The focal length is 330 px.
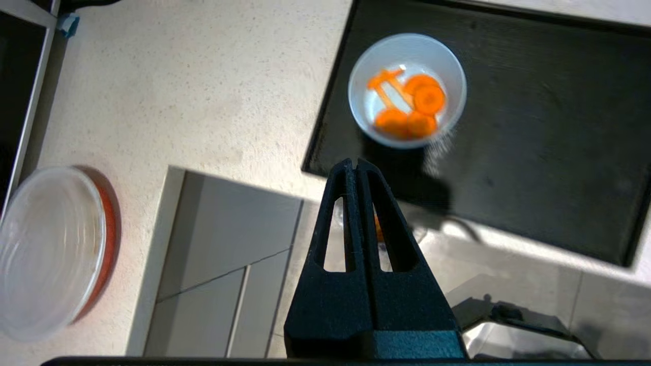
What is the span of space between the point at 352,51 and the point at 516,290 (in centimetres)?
104.8

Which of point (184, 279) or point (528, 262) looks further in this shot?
point (528, 262)

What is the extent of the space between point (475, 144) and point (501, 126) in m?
0.03

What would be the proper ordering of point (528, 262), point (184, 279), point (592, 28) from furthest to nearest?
1. point (528, 262)
2. point (184, 279)
3. point (592, 28)

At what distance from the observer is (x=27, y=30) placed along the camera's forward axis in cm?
44.9

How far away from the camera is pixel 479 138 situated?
1.204ft

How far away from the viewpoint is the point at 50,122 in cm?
50.1

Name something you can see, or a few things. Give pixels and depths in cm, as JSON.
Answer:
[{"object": "tray", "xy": [534, 127], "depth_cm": 35.6}, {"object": "tabletop", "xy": [203, 102], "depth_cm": 44.5}]

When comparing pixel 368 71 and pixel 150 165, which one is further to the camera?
pixel 150 165

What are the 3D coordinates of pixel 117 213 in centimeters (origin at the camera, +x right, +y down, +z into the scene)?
(-30.1, 3.7, 46.9)

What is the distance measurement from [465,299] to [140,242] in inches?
40.39

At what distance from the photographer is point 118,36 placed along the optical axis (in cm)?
47.8

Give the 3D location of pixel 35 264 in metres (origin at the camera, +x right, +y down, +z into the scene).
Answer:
(-0.415, 0.110, 0.464)

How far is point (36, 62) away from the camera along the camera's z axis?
467 millimetres

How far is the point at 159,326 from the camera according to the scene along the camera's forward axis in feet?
1.81

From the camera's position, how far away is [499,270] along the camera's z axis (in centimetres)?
110.7

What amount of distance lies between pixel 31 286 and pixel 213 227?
0.28m

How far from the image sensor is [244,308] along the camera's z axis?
0.91 metres
